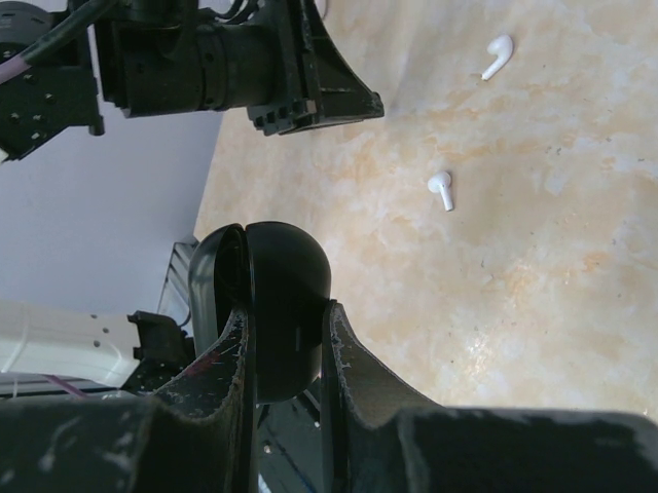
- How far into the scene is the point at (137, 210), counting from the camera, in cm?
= 74.9
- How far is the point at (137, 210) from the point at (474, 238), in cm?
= 60.7
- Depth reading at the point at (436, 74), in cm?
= 37.4
